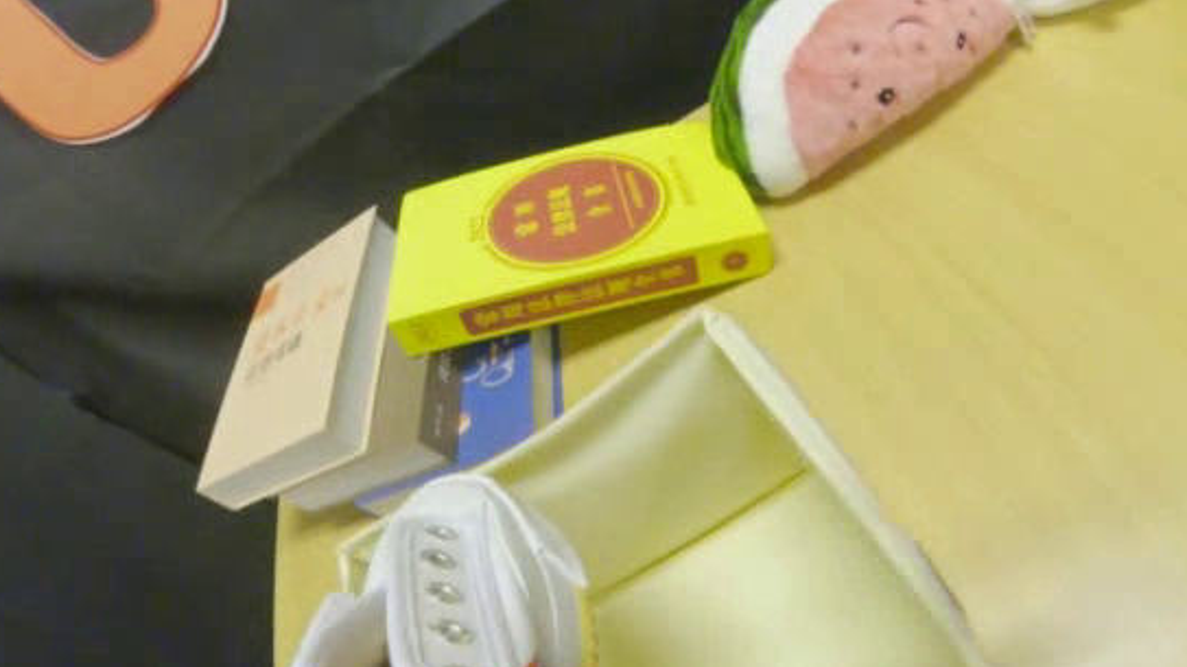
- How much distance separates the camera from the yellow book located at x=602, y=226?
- Maybe 47.1 cm.
